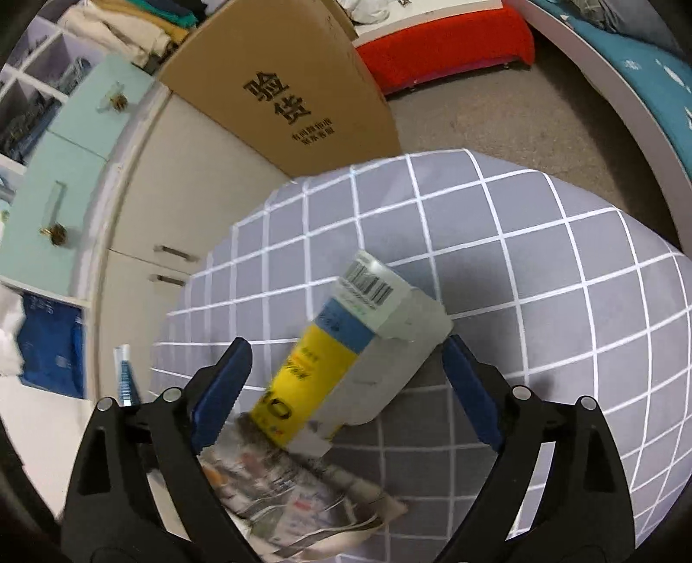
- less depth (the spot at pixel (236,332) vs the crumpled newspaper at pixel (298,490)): the crumpled newspaper at pixel (298,490)
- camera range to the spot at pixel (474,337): 11 cm
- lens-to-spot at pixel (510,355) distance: 10 cm
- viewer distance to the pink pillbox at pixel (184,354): no pink pillbox visible
